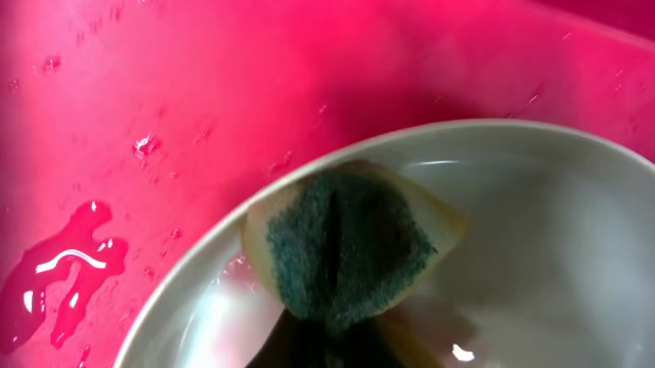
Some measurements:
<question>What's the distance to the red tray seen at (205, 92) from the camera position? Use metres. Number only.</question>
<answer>0.079</answer>
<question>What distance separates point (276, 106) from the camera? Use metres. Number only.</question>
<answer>0.083</answer>
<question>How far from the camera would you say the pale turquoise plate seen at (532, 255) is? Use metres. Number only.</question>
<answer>0.108</answer>
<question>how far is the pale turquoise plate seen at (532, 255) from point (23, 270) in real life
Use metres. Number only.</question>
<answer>0.148</answer>
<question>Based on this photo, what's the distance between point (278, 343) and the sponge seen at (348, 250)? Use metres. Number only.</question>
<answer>0.025</answer>
